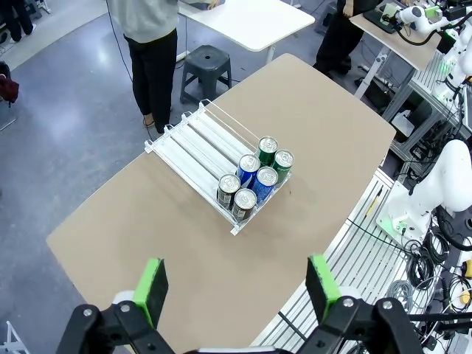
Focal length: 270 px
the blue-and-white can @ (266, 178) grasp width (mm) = 46
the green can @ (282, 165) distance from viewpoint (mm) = 648
